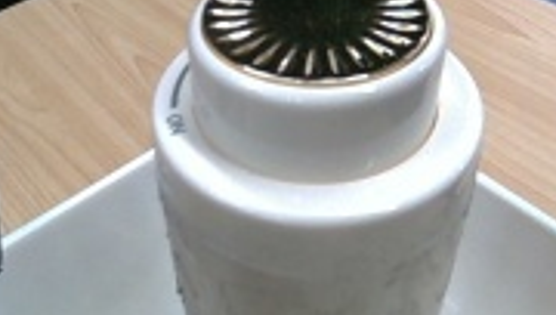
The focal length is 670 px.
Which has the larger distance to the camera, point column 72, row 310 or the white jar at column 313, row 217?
point column 72, row 310

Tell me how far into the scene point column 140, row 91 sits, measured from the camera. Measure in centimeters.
35.1 cm

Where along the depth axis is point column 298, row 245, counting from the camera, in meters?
0.080 m

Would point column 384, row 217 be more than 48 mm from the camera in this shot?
yes

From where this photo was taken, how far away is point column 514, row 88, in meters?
0.345 m

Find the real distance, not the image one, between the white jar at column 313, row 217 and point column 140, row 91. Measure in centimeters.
28.7 cm

